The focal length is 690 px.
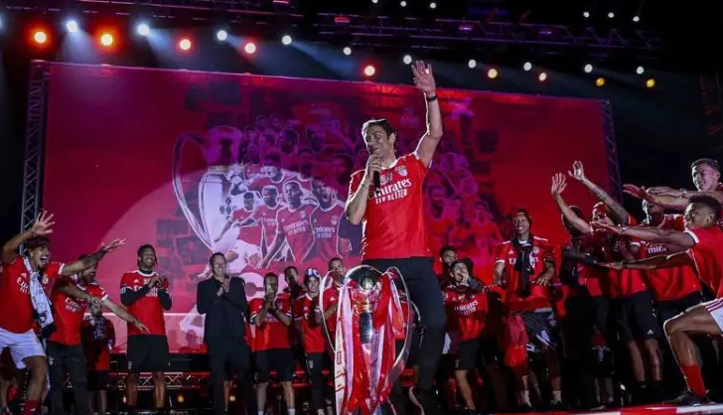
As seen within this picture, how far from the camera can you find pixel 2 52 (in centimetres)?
1141

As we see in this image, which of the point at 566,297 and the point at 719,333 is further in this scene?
the point at 566,297

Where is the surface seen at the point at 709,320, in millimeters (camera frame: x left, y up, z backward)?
(-2572, -846, -5368)

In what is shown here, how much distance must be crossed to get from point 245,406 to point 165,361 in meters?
1.27

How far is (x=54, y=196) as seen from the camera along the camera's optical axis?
35.8 feet

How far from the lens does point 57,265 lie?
7.76m

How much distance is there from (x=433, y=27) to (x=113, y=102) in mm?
5812

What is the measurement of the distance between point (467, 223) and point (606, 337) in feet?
13.1

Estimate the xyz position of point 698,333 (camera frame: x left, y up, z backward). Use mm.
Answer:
(-2554, -966, -5490)

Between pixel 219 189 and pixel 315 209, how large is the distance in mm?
1695

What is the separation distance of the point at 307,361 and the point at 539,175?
239 inches

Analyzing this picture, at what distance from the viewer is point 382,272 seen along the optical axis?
4.70 metres

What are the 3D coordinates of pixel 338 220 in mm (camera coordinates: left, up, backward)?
(424, -239, -12054)

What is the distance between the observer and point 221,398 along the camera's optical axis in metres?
8.24

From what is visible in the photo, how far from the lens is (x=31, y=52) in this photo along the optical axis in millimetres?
11473

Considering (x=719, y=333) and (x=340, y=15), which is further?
(x=340, y=15)

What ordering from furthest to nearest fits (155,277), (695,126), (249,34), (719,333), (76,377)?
(695,126) > (249,34) > (155,277) > (76,377) > (719,333)

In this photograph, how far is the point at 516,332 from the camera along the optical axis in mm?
9201

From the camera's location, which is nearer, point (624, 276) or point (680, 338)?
point (680, 338)

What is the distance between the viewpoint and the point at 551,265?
881cm

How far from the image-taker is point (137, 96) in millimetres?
11674

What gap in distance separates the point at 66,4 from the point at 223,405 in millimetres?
7116

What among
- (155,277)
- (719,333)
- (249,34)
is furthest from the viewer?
(249,34)
